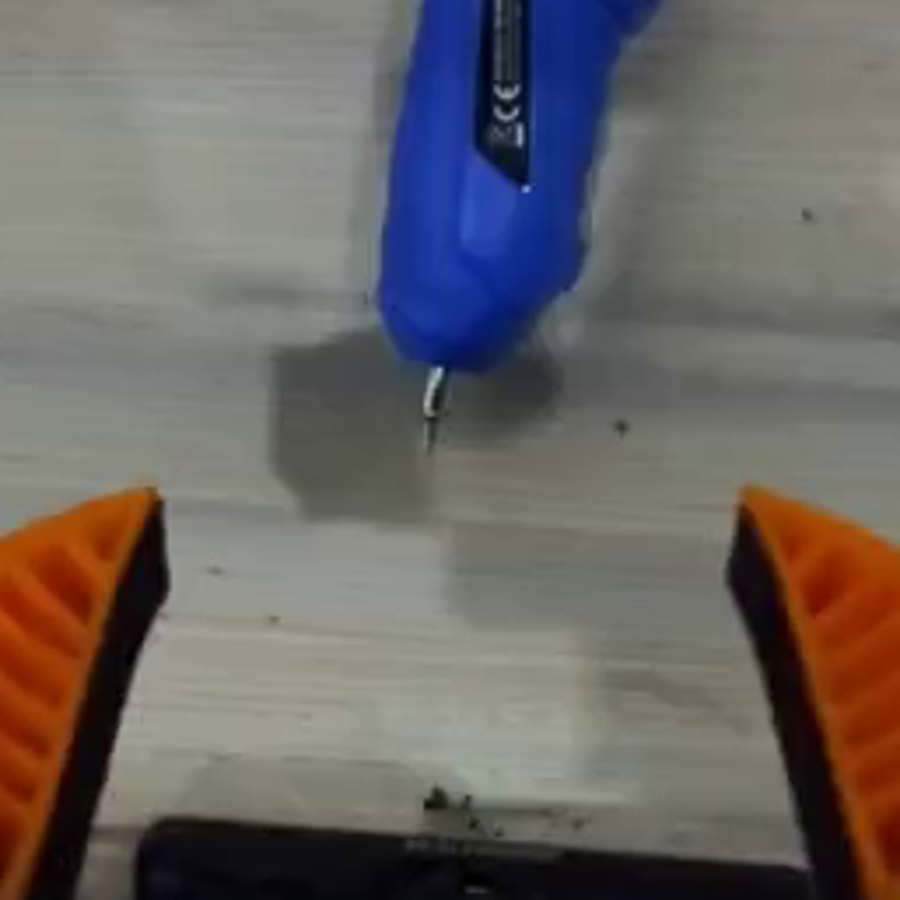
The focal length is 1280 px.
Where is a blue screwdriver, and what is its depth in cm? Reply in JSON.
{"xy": [541, 5], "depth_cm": 28.0}
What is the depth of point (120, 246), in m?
0.343
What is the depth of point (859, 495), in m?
0.350
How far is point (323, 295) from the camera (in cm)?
34.4
